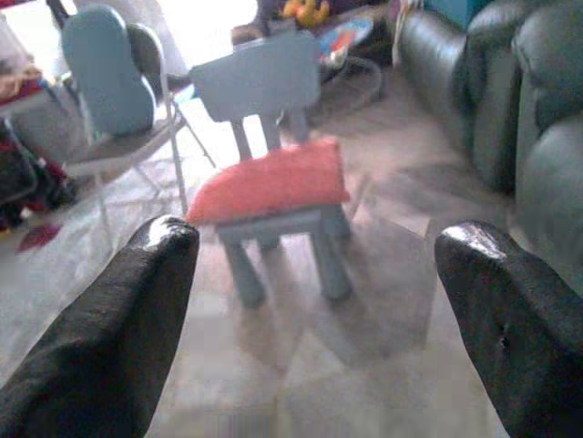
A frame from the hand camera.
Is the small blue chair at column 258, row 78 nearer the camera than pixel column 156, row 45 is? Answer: Yep
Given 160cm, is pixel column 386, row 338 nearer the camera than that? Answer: Yep
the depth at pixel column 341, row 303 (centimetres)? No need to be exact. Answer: 101cm
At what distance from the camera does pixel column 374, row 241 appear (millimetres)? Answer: 1150mm
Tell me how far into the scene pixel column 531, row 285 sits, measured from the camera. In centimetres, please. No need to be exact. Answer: 7cm
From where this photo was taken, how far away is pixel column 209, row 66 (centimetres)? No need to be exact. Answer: 98cm
